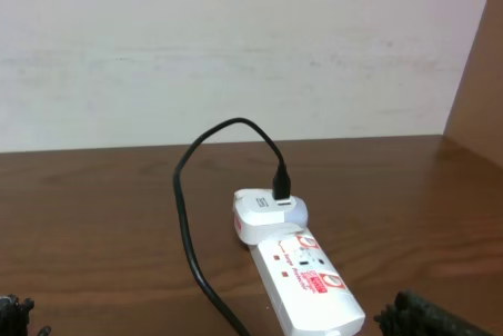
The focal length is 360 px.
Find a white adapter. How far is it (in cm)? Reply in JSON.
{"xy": [320, 313], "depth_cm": 27.3}
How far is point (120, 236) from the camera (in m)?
0.39
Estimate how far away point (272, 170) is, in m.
0.53
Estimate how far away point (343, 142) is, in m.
0.63
